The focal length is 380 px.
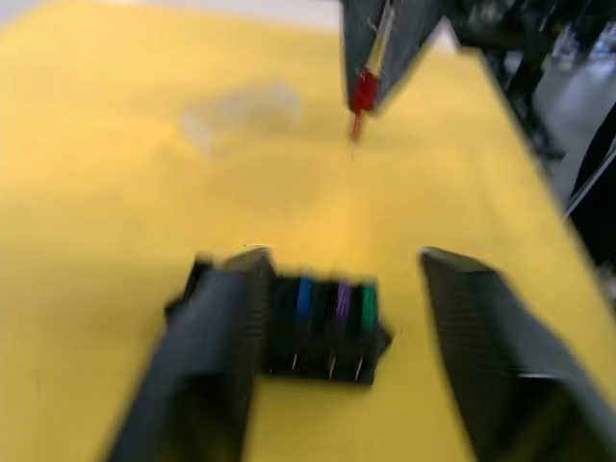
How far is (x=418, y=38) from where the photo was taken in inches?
4.37

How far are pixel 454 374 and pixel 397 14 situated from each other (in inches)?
3.90

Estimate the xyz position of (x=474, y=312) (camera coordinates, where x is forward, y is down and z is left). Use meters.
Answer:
(0.068, 0.015, -0.030)

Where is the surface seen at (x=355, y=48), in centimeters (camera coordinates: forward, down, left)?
(11.1, -5.4, -1.4)

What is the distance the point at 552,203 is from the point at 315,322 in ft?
0.786

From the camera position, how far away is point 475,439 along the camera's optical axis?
6.9 cm

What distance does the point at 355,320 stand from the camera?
0.573 ft

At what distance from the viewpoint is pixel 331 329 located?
0.170 meters

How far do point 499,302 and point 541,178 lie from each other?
309 mm

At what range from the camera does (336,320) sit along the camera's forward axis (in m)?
0.172

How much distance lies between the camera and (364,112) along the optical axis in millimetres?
113

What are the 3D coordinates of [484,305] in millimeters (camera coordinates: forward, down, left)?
(67, 13, -32)

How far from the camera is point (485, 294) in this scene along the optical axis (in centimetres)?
7.0

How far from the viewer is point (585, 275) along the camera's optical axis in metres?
0.252

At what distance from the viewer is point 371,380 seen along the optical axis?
6.72 inches
